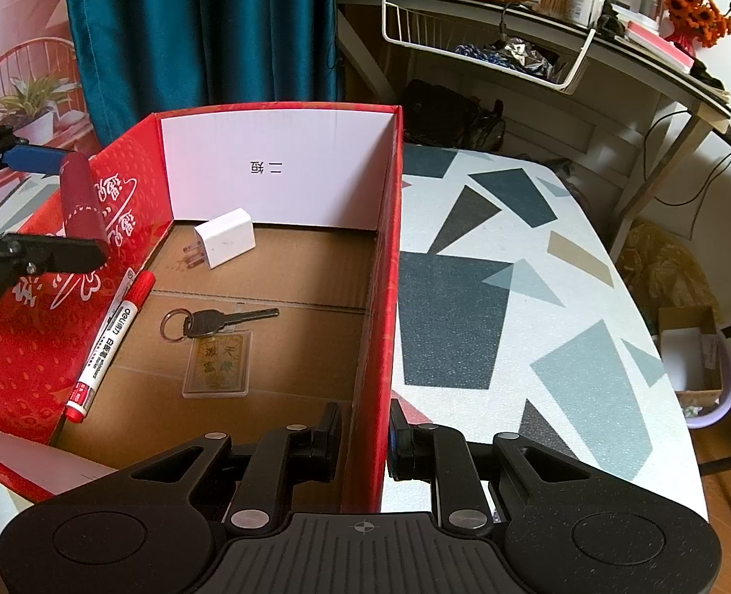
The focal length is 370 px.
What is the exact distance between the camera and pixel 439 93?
88.1 cm

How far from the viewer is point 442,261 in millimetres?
341

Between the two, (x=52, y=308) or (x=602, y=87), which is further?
(x=602, y=87)

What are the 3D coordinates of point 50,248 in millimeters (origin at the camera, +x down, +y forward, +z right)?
(-26, 124, -145)

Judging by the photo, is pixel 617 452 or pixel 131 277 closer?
pixel 617 452

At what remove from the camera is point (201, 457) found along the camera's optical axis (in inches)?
2.80

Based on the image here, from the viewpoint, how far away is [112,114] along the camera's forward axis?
482 mm

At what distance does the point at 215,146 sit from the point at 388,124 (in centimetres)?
15.3

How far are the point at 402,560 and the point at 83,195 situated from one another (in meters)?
0.223

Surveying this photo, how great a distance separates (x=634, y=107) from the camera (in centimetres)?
71.8

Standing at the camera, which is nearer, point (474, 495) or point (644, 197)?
point (474, 495)

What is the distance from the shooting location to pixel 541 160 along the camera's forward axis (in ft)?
3.297

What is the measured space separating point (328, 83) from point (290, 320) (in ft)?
1.885

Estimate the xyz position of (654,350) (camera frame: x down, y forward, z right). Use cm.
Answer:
(4.7, 28.4, 28.9)

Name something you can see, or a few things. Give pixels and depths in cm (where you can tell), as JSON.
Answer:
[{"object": "clear tag", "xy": [219, 367]}, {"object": "red marker", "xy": [110, 342], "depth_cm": 23.2}, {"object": "ring", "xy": [219, 320]}, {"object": "white plug adapter", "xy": [226, 238], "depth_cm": 29.8}, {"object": "lilac tub", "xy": [730, 384]}]

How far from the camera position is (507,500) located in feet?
0.219

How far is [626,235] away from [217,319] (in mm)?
920

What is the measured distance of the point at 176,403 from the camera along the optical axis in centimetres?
21.9
